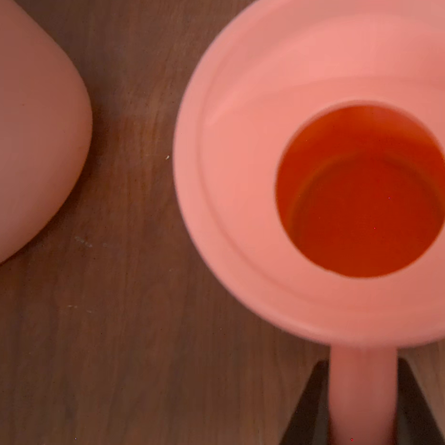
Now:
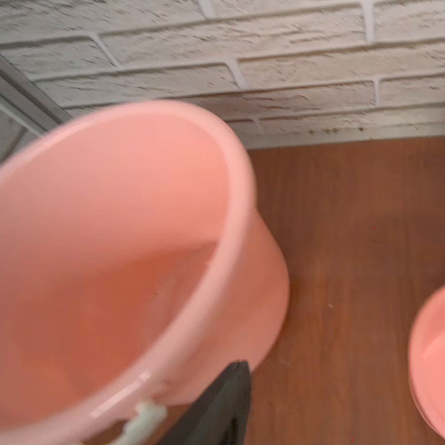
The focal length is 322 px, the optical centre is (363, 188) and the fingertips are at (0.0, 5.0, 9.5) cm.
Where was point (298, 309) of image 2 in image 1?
[114, 164]
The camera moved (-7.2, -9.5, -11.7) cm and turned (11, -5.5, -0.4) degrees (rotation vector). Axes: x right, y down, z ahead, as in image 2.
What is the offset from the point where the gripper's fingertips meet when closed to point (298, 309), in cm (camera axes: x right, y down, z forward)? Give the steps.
Same point in image 1: (114, 164)
Lens distortion: small
Without the rotation = (114, 164) rotated by (-11, 5.5, 0.4) degrees = (159, 224)
Parallax in x = 159 − 298 = -139 px
Pixels from centre = 159 − 363 = -204 px
Depth = (focal length × move right − pixels from centre × move ahead) / parallax = (322 × (-7.2) − (-204) × (-11.7)) / (-139) = (-2318.4 − 2386.8) / (-139) = -4705.2 / (-139) = 33.9 cm
Right of the camera ≈ -6.8 cm
Down from the camera ≈ 11.9 cm
From the fingertips = (right, down, depth) − fingertips = (-6.8, 11.9, 33.9) − (0.0, 5.0, 9.5) = (-6.8, 6.9, 24.4) cm
Between the fingers? no
